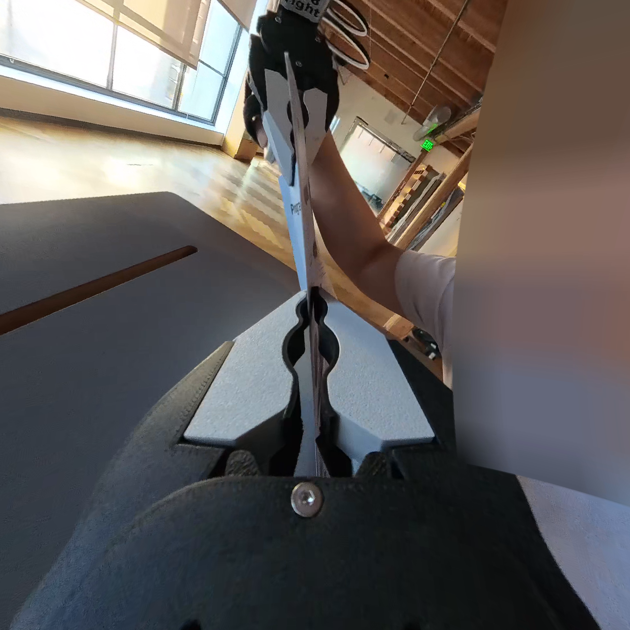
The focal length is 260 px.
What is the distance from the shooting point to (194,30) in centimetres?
372.1

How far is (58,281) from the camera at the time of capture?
0.298 metres

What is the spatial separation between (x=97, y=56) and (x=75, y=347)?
458.9 centimetres

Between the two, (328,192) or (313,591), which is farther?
(328,192)

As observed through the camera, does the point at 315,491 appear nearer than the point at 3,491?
Yes

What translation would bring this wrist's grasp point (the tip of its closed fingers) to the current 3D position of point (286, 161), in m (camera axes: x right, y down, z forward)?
(-0.025, -0.126, 0.090)

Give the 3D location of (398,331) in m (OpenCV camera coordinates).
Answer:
(0.871, 0.177, 2.767)

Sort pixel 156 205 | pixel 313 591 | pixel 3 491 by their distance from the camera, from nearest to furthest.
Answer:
pixel 313 591, pixel 3 491, pixel 156 205

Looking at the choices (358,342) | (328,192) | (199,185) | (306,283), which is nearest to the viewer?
(358,342)

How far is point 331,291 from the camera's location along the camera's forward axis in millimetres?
158

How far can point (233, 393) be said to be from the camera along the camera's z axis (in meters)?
0.076

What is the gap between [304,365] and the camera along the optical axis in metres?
0.399

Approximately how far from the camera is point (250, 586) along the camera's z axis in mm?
40

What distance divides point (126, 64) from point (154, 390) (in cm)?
492.0

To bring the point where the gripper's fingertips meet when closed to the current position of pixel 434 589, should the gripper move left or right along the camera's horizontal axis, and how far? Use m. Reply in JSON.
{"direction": "right", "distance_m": 0.019}

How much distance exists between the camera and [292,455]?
28.2cm

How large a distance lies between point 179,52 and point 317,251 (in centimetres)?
546.6

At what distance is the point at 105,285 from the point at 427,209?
4.622 metres

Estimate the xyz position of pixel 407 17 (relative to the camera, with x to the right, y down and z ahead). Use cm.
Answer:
(141.0, -453.6, 403.5)

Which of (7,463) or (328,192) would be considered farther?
(328,192)

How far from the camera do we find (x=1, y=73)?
7.285ft

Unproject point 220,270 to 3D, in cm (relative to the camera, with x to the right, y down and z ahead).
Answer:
(-17.0, -7.9, 47.3)

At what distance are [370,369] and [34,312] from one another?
0.344 m

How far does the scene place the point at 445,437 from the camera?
6.5cm

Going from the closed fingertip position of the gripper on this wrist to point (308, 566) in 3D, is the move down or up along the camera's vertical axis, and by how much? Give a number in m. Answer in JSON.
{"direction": "down", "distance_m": 0.054}

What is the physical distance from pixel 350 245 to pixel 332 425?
379 mm

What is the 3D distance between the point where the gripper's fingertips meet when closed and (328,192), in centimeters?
27.5
